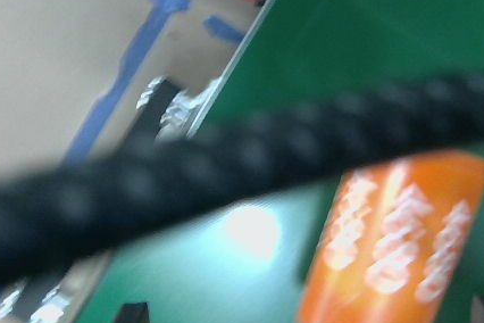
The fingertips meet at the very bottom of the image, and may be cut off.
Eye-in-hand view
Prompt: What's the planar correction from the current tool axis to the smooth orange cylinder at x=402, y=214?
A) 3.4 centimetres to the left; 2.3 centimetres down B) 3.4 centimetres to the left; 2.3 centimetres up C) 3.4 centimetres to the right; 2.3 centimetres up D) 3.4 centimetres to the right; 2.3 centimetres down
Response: C) 3.4 centimetres to the right; 2.3 centimetres up

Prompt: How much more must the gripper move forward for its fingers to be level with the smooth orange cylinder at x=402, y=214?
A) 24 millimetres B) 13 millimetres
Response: A) 24 millimetres

